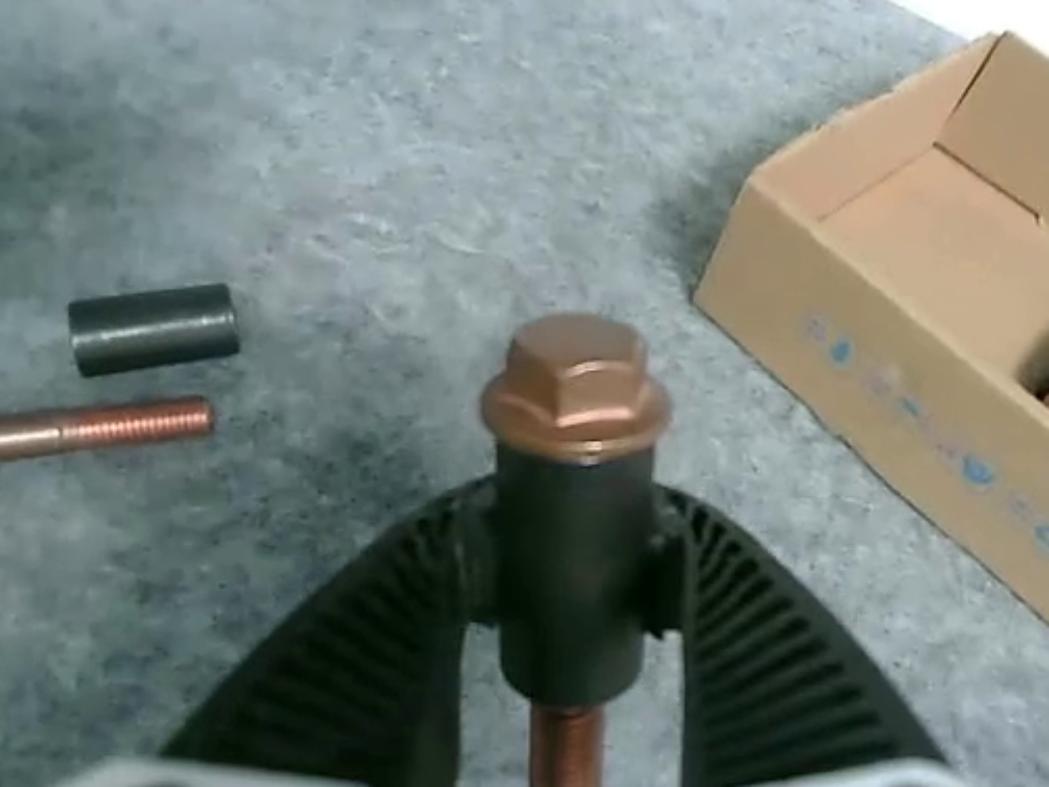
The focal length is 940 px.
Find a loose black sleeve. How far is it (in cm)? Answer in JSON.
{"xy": [155, 327], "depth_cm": 21.7}
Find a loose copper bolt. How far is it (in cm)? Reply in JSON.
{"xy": [71, 436], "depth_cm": 20.3}
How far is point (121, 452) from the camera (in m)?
0.21
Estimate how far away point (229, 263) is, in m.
0.25
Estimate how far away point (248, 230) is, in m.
0.26
